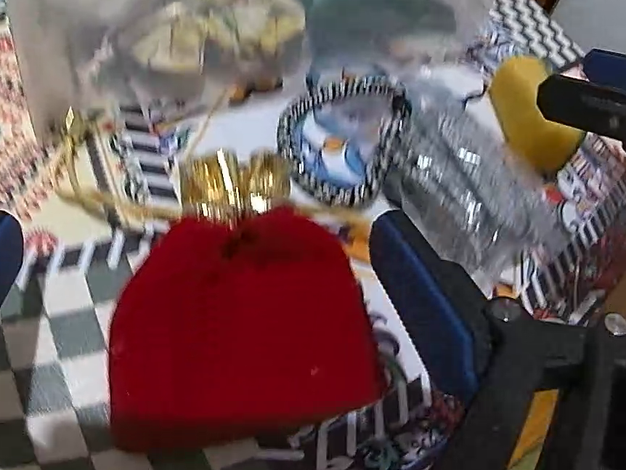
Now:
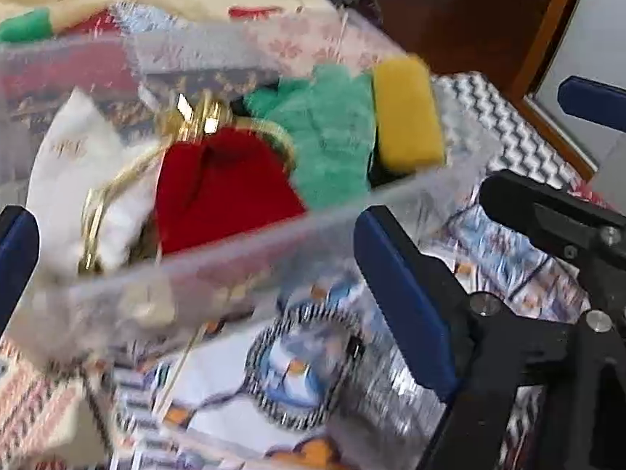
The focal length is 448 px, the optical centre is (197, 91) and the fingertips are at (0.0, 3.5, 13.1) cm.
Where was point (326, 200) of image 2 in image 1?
out of view
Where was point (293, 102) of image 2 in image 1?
out of view
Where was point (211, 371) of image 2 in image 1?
[237, 139]
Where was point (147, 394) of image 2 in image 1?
[164, 158]
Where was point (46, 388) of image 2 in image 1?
[43, 151]
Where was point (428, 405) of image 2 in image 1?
[486, 178]
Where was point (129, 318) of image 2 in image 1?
[146, 71]
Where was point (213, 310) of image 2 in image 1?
[240, 74]
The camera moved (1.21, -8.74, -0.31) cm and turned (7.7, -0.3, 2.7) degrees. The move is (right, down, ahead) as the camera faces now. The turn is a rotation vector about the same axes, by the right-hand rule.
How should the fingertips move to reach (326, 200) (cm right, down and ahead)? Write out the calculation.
Same point in image 1: out of view, so can't triangulate
Depth ~ 21.2 cm
Right of the camera ~ 6.4 cm
Down from the camera ~ 5.4 cm
From the fingertips = (right, down, depth) - fingertips = (6.4, 5.4, 21.2) - (0.0, 3.5, 13.1) = (6.4, 1.9, 8.1) cm
Between the fingers? no
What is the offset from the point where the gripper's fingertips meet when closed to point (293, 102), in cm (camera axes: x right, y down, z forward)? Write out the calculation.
Same point in image 1: out of view, so can't triangulate
Depth ~ 24.4 cm
Right of the camera = (x - centre x) * depth / focal length = (293 - 197) * 24.4 / 448 = 5.2 cm
Down from the camera = (y - centre y) * depth / focal length = (102 - 91) * 24.4 / 448 = 0.6 cm
From the fingertips = (right, down, depth) - fingertips = (5.2, 0.6, 24.4) - (0.0, 3.5, 13.1) = (5.2, -2.9, 11.3) cm
Between the fingers? no
